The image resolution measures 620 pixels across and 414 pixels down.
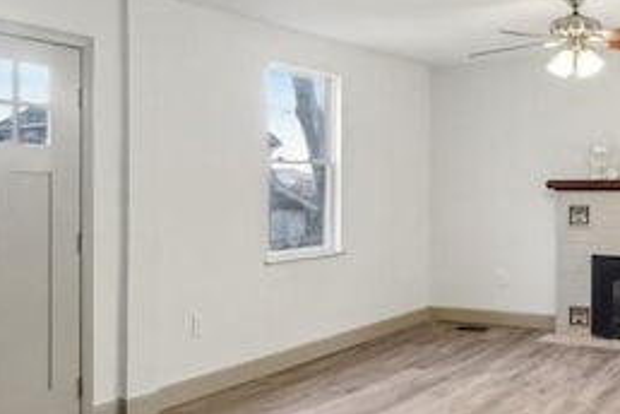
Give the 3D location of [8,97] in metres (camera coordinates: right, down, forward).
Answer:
(-1.39, -0.53, 4.30)

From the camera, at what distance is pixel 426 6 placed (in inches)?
198

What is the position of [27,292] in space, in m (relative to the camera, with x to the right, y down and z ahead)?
(-1.33, 0.40, 4.42)

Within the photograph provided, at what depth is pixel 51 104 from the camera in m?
4.50

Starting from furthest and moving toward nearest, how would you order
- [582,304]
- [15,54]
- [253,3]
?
[582,304]
[253,3]
[15,54]

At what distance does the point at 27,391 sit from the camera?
4.43 m

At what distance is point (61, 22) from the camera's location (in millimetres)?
4519

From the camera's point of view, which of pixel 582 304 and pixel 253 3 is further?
pixel 582 304

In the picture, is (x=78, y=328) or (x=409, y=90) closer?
(x=78, y=328)

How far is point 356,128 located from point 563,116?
1.82 metres

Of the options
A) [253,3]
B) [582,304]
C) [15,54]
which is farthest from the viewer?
[582,304]

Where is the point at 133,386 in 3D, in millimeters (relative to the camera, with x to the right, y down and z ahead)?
(-925, 963, 4904)

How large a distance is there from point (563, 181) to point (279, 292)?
2.60 meters

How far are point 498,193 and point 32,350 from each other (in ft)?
14.1

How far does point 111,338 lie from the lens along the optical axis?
485 cm

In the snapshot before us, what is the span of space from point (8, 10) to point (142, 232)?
136 cm

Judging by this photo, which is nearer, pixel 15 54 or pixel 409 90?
pixel 15 54

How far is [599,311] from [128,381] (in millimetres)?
3794

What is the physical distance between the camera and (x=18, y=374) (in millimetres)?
4383

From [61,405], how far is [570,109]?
4577 millimetres

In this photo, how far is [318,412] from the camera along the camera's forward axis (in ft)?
15.9

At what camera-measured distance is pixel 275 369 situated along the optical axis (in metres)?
5.93

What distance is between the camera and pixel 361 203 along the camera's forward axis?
6.86m
